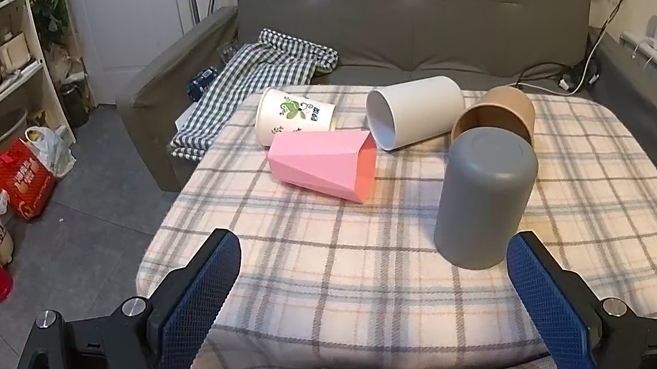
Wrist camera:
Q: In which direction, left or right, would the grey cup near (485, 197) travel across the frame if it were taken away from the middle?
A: Right.
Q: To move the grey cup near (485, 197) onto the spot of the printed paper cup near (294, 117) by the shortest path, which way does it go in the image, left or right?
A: Left.
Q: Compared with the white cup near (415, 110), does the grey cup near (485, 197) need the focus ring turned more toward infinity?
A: No.
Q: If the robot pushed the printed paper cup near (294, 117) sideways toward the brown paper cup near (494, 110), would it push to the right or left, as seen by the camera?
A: Right.
